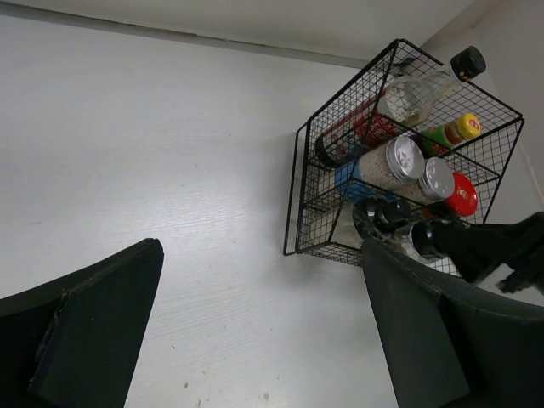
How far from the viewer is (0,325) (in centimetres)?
6.2

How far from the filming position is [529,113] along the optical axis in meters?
0.649

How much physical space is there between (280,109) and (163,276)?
338 mm

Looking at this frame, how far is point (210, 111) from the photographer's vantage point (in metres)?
0.511

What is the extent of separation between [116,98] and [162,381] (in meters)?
0.366

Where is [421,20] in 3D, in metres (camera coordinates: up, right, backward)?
(0.371, 0.290, -0.650)

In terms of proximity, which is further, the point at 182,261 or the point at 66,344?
the point at 182,261

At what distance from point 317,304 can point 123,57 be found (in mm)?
458

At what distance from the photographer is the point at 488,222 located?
69.9 centimetres

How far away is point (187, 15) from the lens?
508 millimetres

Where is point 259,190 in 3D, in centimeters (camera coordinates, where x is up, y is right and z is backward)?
(2.8, -2.3, -51.4)

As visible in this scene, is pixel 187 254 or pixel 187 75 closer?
pixel 187 254

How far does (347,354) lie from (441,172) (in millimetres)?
300

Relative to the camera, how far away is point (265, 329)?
17.99 inches

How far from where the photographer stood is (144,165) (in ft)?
1.450

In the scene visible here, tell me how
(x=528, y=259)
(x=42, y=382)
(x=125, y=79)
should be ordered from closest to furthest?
(x=42, y=382)
(x=528, y=259)
(x=125, y=79)

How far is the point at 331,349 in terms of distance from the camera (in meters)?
0.496
